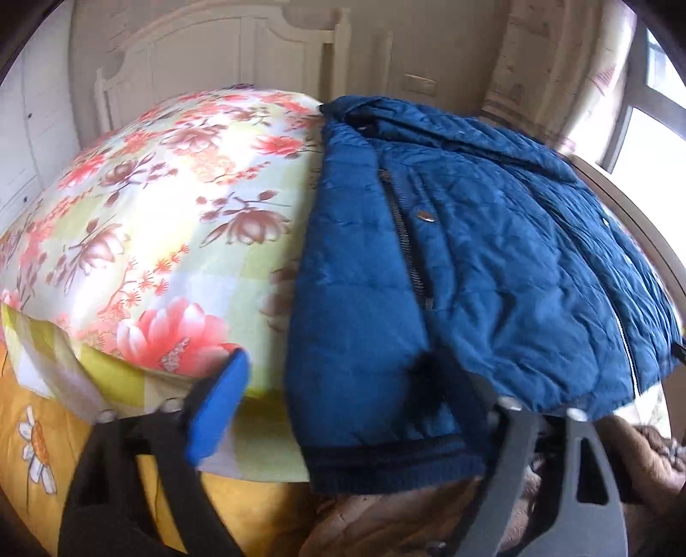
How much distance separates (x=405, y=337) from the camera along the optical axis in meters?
0.117

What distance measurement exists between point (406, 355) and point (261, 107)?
0.449 metres

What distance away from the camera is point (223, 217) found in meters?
0.200

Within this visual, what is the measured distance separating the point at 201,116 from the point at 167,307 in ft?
1.013

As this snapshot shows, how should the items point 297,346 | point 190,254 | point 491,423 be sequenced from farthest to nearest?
point 190,254 > point 297,346 > point 491,423

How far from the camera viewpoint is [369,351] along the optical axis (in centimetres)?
11.1

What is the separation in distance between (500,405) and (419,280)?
0.295ft

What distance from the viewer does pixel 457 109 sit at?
3.366ft

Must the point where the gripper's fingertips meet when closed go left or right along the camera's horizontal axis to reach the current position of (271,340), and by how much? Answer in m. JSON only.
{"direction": "left", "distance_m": 0.037}

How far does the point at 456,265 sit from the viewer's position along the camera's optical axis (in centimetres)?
15.7

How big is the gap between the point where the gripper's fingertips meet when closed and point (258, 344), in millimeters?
44

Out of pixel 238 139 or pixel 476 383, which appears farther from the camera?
pixel 238 139

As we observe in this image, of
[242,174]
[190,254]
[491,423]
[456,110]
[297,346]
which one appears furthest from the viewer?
[456,110]

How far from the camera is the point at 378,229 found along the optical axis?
0.176 m

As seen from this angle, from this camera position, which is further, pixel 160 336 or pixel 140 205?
pixel 140 205

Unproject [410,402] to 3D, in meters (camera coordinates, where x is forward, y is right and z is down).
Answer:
(0.098, 0.028, 0.049)

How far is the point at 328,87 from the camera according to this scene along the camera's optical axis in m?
0.965

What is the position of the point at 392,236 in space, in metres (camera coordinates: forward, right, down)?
(0.172, 0.033, -0.030)

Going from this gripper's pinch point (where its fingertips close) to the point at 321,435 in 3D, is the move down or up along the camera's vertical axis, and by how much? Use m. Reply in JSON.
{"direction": "down", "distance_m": 0.024}

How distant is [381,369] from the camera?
107 mm

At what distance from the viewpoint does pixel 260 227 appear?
0.198 metres

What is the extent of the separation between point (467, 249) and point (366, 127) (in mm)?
252

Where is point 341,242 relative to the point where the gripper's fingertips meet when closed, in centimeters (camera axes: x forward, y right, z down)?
(3.2, 0.0, -5.9)

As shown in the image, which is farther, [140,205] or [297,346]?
[140,205]

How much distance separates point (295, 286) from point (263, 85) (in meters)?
1.254

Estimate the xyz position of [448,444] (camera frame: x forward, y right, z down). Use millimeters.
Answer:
(85, 42, 65)

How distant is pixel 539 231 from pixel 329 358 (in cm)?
22.4
